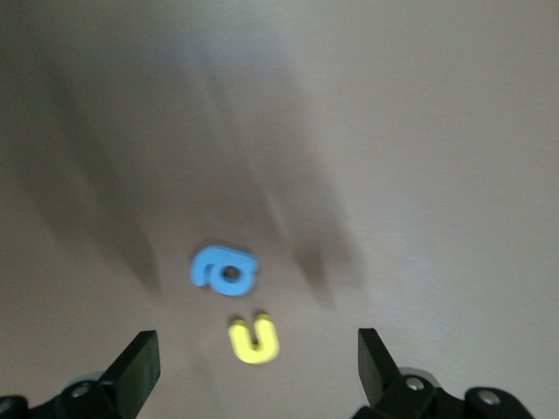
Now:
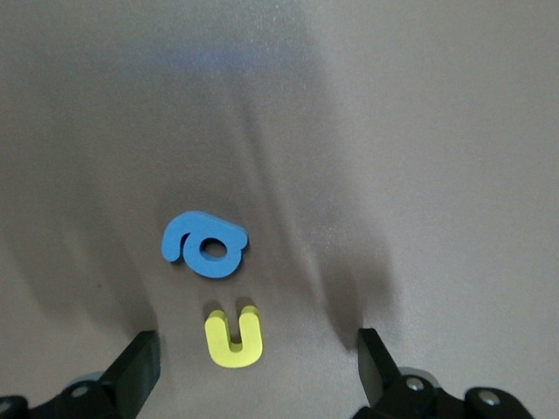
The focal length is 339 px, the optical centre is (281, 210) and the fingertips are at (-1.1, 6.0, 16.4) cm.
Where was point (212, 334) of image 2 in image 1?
[236, 338]
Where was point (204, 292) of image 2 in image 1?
[227, 307]
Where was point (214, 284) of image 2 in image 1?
[234, 300]
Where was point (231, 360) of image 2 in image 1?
[254, 358]
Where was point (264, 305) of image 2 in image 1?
[276, 314]
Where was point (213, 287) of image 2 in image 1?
[234, 302]
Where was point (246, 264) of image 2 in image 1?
[259, 284]
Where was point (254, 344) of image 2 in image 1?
[270, 344]
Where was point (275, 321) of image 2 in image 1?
[287, 325]
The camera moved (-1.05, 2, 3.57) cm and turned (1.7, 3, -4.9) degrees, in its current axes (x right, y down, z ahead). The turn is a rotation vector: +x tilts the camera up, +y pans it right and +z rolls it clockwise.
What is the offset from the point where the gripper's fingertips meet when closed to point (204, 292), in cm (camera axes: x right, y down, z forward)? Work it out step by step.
Match in image 1: (227, 307)
Lens distortion: small
With the camera's turn undone = (227, 307) rotated by (-1.7, -3, 4.9) degrees = (199, 313)
Parallax in y = 313 - 292 = 21 px
Pixels from centre = 313 - 210 = 103 px
Depth = (focal length * move down - pixels from centre * move ahead) / parallax = (339 * 2 - 103 * 3.57) / 21 = (678 - 367.71) / 21 = 310.29 / 21 = 14.8 cm
Right of the camera = (x - centre x) * depth / focal length = (204 - 281) * 14.8 / 339 = -3.4 cm
Down from the camera = (y - centre y) * depth / focal length = (292 - 210) * 14.8 / 339 = 3.6 cm
From the fingertips = (right, down, depth) - fingertips = (-3.4, 3.6, 14.8) - (-1.1, 6.0, 16.4) = (-2.3, -2.4, -1.6) cm
If I closed now, would that point be between the fingertips? no
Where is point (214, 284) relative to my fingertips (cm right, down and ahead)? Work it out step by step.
Match in image 1: (234, 300)
Lens distortion: small
With the camera's turn undone = (234, 300) rotated by (-1.7, -3, 4.9) degrees = (207, 307)
Parallax in y = 307 - 284 = 23 px
Pixels from centre = 307 - 210 = 97 px
Depth = (focal length * move down - pixels from centre * move ahead) / parallax = (339 * 2 - 97 * 3.57) / 23 = (678 - 346.29) / 23 = 331.71 / 23 = 14.4 cm
Right of the camera = (x - centre x) * depth / focal length = (214 - 281) * 14.4 / 339 = -2.8 cm
Down from the camera = (y - centre y) * depth / focal length = (284 - 210) * 14.4 / 339 = 3.1 cm
From the fingertips = (right, down, depth) - fingertips = (-2.8, 3.1, 14.4) - (-1.1, 6.0, 16.4) = (-1.7, -2.9, -2.0) cm
If I closed now, would that point be between the fingertips? no
